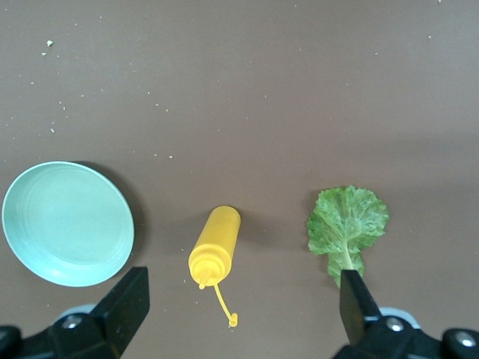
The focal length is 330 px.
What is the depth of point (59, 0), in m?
0.442
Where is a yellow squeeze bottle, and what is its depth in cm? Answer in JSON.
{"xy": [209, 261], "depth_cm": 34.7}
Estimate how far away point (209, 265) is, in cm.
34.7
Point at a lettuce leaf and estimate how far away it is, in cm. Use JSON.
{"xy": [348, 219], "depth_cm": 46.6}
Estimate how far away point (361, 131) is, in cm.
46.4
